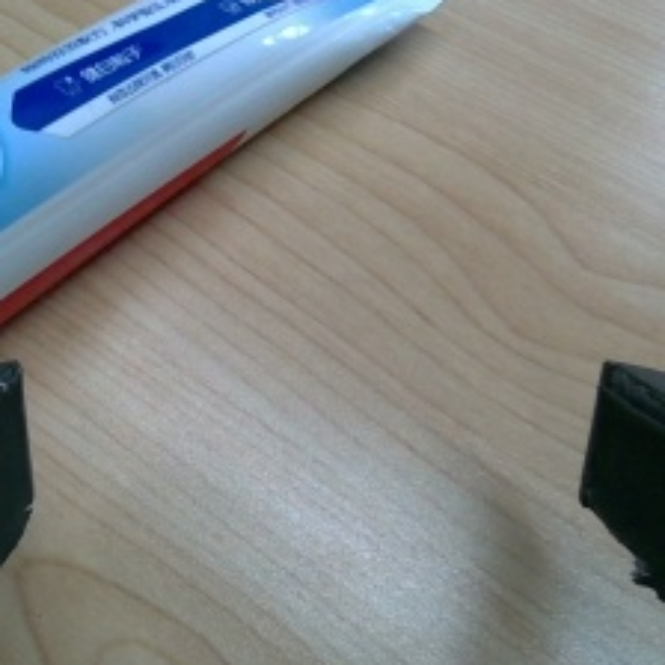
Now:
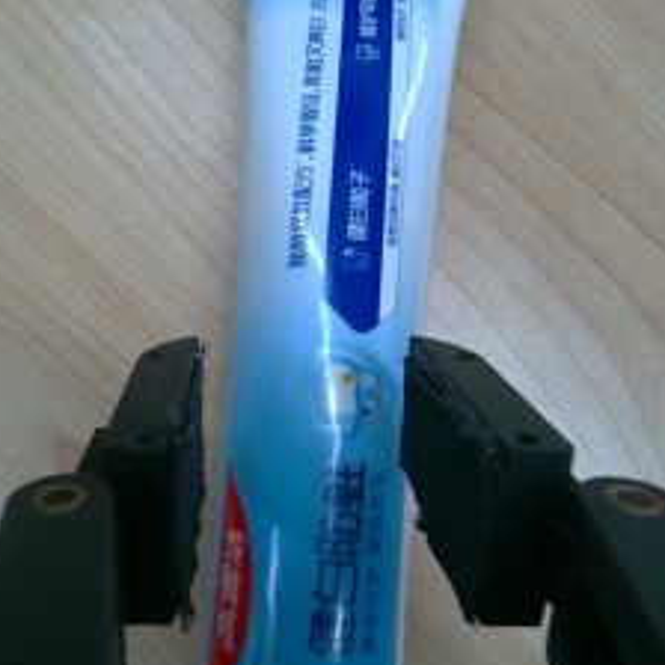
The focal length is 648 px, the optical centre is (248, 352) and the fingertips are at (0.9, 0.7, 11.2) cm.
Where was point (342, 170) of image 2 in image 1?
[125, 43]
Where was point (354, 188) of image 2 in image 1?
[121, 54]
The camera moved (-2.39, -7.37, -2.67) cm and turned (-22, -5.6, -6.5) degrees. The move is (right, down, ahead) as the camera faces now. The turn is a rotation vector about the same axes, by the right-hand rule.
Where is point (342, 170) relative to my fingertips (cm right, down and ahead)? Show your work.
Match in image 1: (125, 43)
Lens distortion: small
With the camera's turn undone = (125, 43) rotated by (22, 5.6, 6.5) degrees = (224, -361)
Disparity in y = -361 - 170 = -531 px
Pixels from centre = -361 - 352 = -713 px
Depth = (focal length × move down - pixels from centre × move ahead) / disparity = (648 × (-7.37) - (-713) × (-2.67)) / (-531) = (-4775.76 - 1903.71) / (-531) = -6679.47 / (-531) = 12.6 cm
Right of the camera = (x - centre x) × depth / focal length = (342 - 248) × 12.6 / 648 = 1.8 cm
Down from the camera = (y - centre y) × depth / focal length = (170 - 352) × 12.6 / 648 = -3.5 cm
Offset = (right, down, depth) - fingertips = (1.8, -3.5, 12.6) - (0.9, 0.7, 11.2) = (0.9, -4.2, 1.4) cm
Between the fingers? no
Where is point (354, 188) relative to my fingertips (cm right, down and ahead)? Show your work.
Match in image 1: (121, 54)
Lens distortion: small
With the camera's turn undone = (121, 54) rotated by (22, 5.6, 6.5) degrees = (218, -342)
Disparity in y = -342 - 188 = -530 px
Pixels from centre = -342 - 352 = -694 px
Depth = (focal length × move down - pixels from centre × move ahead) / disparity = (648 × (-7.37) - (-694) × (-2.67)) / (-530) = (-4775.76 - 1852.98) / (-530) = -6628.74 / (-530) = 12.5 cm
Right of the camera = (x - centre x) × depth / focal length = (354 - 248) × 12.5 / 648 = 2.0 cm
Down from the camera = (y - centre y) × depth / focal length = (188 - 352) × 12.5 / 648 = -3.2 cm
Offset = (right, down, depth) - fingertips = (2.0, -3.2, 12.5) - (0.9, 0.7, 11.2) = (1.1, -3.9, 1.3) cm
Between the fingers? no
